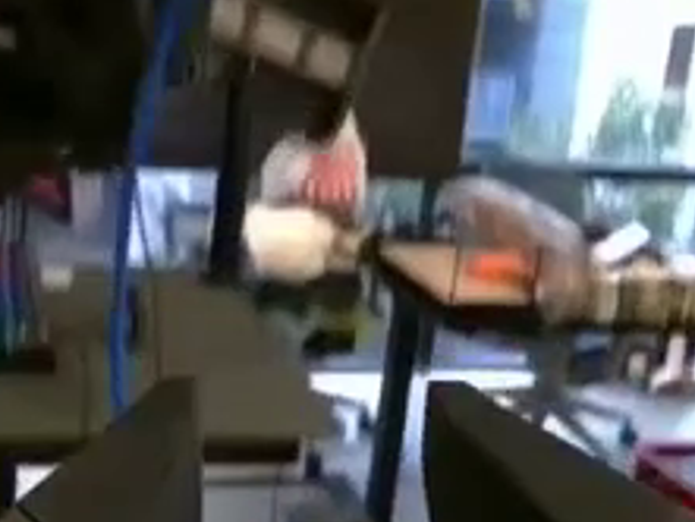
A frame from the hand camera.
pixel (209, 517) range from camera: 9 feet
pixel (611, 124) range from camera: 14 feet
pixel (674, 284) range from camera: 8 feet
pixel (529, 23) range from camera: 13 feet
pixel (489, 158) range from camera: 13 feet
